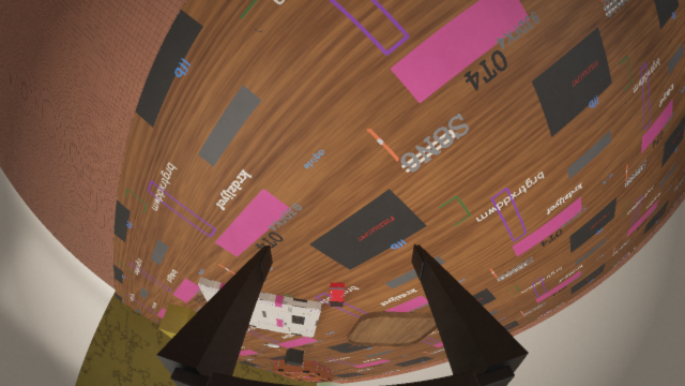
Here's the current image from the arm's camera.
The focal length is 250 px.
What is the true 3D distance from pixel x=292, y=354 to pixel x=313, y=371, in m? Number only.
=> 0.121
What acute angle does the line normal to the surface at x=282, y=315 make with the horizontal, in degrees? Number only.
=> 90
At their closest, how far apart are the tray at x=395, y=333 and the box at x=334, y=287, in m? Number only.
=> 0.057
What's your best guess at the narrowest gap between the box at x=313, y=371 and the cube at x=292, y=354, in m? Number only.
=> 0.074
